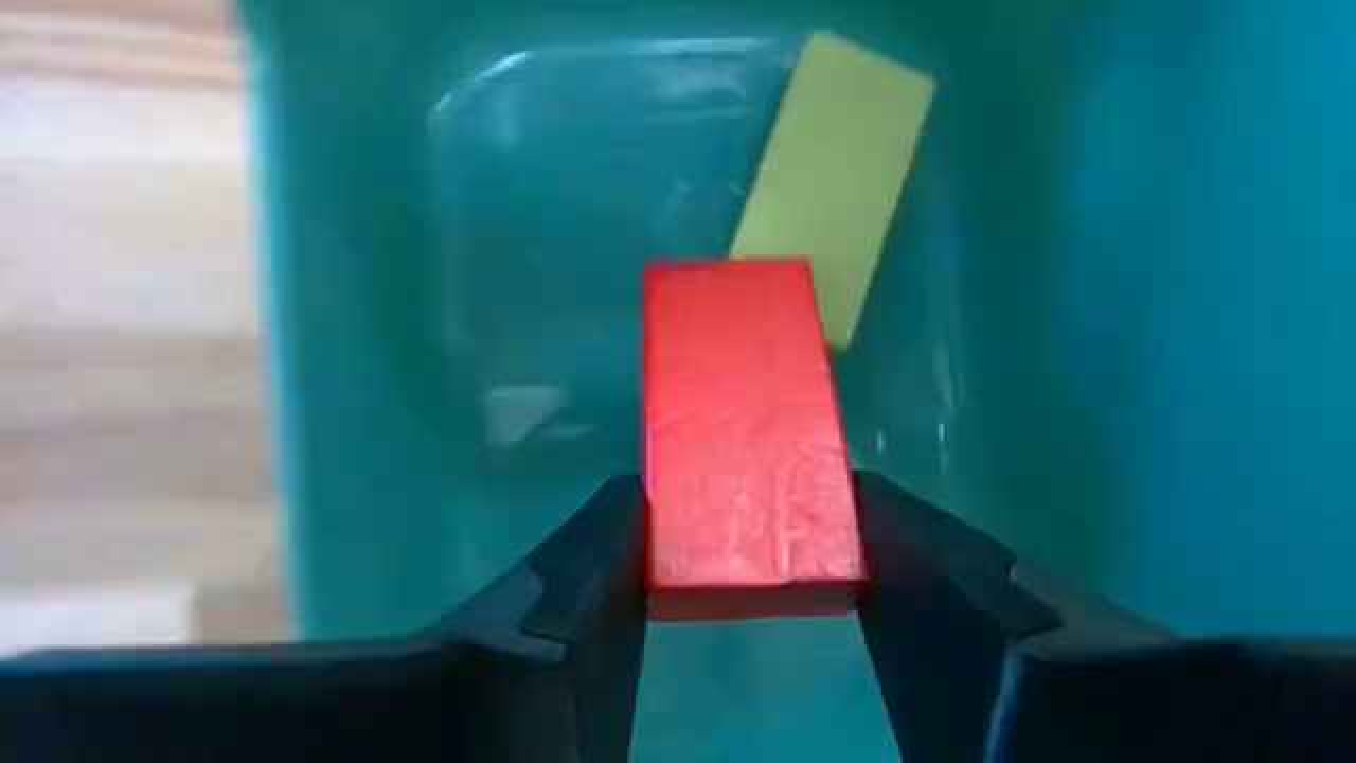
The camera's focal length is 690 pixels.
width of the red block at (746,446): 3.0 cm.
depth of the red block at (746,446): 10.3 cm.
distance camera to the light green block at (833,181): 14.5 cm.
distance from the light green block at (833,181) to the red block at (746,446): 7.1 cm.
